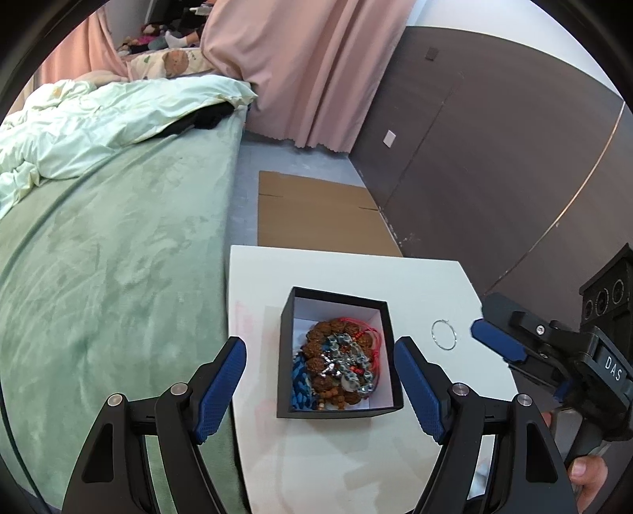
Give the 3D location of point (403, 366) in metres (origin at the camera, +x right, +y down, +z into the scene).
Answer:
(0.038, 0.041, 0.099)

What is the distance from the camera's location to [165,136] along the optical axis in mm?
442

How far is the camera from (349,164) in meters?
1.650

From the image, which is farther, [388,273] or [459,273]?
[459,273]

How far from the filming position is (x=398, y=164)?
117.5 centimetres

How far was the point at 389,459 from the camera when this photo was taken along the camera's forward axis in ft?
0.652

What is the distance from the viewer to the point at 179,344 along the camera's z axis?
0.215m

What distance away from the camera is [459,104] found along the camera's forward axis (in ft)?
2.390

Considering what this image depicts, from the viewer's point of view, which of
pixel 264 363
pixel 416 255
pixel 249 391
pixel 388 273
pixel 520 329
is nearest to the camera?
pixel 520 329

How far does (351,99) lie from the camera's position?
1271mm

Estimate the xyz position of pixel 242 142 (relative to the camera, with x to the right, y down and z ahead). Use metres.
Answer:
(-0.522, -0.914, 1.440)

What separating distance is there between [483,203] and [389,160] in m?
0.690

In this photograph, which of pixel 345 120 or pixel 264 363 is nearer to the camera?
pixel 264 363

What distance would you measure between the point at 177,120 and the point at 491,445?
926 millimetres

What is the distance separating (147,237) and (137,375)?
0.190 m

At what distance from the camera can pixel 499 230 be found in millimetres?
655

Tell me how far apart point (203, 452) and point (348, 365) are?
6.47 inches
